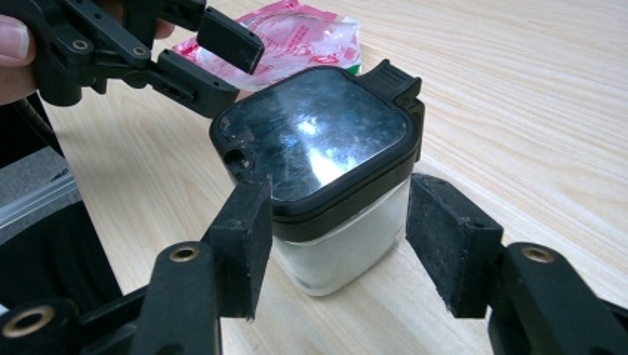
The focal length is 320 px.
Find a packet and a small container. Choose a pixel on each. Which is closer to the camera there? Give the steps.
Packet: pixel (308, 36), depth ≈ 28.9 cm
Small container: pixel (323, 132), depth ≈ 13.0 cm
Comparison: 13.0 < 28.9
Answer: small container
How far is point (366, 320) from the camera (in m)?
0.164
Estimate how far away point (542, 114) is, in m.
0.242
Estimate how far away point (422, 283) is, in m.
0.173
